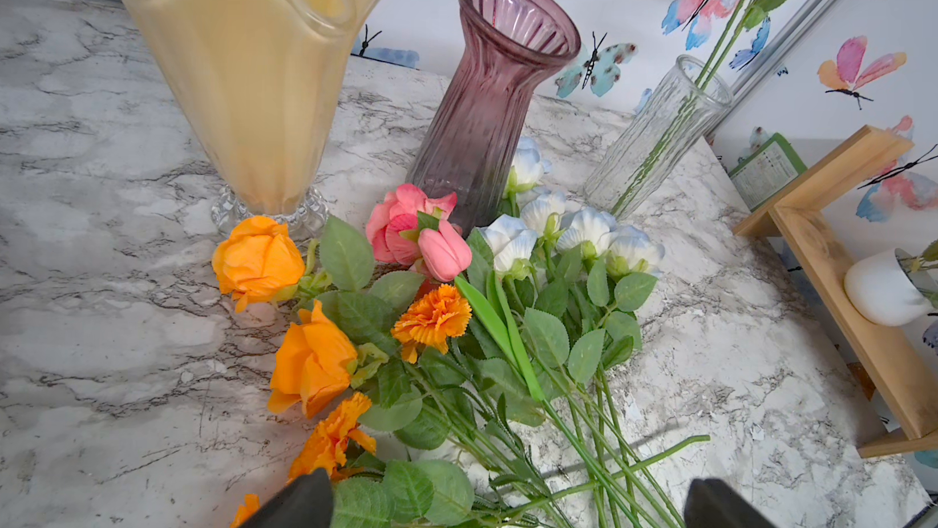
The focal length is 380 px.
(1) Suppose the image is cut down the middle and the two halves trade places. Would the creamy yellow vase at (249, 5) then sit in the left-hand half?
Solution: no
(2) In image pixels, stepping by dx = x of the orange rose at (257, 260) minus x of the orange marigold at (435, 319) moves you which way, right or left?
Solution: left
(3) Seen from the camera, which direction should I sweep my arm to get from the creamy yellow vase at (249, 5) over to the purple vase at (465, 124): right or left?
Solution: right
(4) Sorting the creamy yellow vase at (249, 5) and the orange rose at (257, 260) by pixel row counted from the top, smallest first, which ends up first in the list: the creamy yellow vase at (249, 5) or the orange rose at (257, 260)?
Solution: the creamy yellow vase
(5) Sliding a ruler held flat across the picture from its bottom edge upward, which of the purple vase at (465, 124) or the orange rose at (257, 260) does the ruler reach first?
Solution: the orange rose
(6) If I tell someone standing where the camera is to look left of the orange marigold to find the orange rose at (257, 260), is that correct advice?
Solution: yes
